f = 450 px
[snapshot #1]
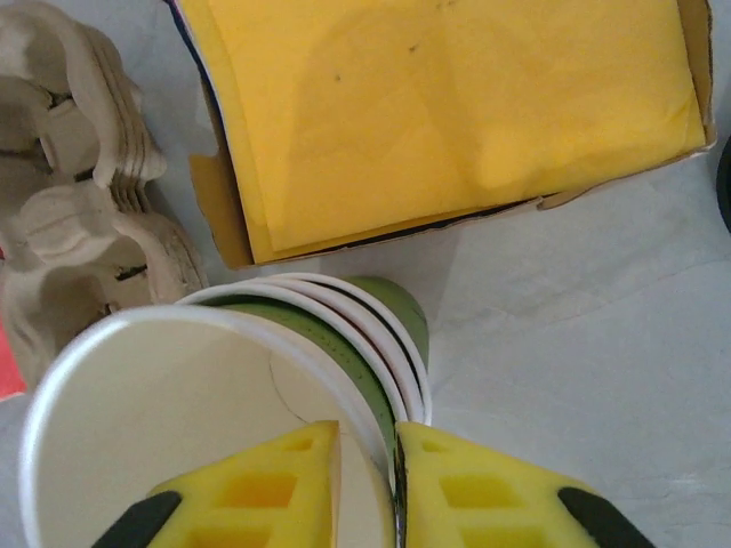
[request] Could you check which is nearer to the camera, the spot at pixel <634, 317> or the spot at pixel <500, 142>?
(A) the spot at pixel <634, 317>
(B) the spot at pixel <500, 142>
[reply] (B) the spot at pixel <500, 142>
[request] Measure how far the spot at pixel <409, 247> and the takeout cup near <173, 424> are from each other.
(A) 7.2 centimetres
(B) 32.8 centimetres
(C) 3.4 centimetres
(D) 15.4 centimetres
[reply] (D) 15.4 centimetres
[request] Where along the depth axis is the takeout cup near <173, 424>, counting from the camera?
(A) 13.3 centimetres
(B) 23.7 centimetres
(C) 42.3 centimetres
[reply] (A) 13.3 centimetres
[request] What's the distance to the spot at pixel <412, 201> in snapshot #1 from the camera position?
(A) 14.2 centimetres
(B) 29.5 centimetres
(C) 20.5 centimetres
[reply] (C) 20.5 centimetres
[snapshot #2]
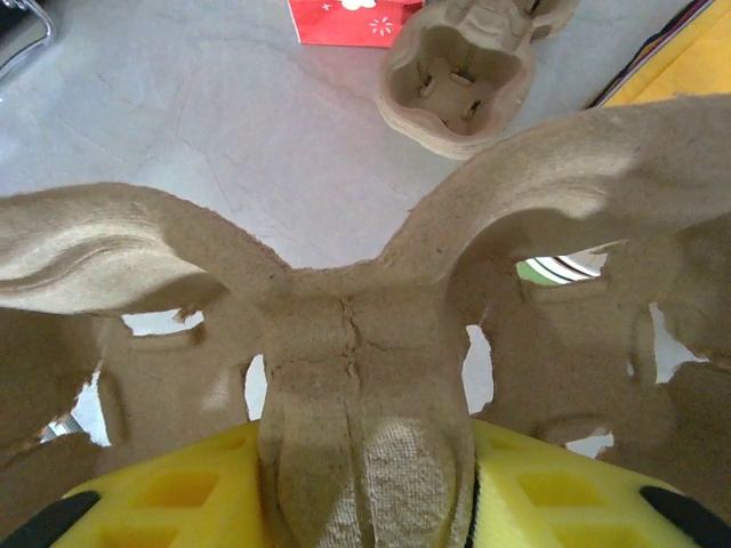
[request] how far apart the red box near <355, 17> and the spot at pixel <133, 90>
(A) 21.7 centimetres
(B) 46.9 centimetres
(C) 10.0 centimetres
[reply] (A) 21.7 centimetres
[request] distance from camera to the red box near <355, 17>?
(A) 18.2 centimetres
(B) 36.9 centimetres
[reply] (B) 36.9 centimetres
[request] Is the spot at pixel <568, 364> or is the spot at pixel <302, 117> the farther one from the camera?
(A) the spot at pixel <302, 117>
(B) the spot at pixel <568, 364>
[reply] (A) the spot at pixel <302, 117>
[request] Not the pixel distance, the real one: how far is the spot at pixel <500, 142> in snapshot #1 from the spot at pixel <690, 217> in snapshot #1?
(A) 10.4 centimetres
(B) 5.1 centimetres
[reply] (A) 10.4 centimetres
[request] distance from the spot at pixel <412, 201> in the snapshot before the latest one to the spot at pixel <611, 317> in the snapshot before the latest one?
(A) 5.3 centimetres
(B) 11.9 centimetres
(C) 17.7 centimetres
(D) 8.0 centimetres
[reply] (B) 11.9 centimetres
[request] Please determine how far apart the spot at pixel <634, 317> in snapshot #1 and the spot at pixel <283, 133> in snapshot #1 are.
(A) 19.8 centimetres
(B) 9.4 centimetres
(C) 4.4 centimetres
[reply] (A) 19.8 centimetres
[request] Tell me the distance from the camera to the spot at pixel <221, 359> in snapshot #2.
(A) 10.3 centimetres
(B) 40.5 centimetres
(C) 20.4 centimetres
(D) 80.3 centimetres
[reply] (A) 10.3 centimetres
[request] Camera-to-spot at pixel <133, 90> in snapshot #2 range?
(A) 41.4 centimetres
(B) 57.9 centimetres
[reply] (A) 41.4 centimetres
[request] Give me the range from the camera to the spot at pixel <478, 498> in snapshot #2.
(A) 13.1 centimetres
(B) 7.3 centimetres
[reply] (B) 7.3 centimetres
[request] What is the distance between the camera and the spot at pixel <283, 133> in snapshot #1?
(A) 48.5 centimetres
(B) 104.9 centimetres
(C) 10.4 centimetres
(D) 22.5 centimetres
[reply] (D) 22.5 centimetres
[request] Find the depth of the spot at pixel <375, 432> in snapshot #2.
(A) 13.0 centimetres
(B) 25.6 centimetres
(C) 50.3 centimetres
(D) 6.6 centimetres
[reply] (D) 6.6 centimetres
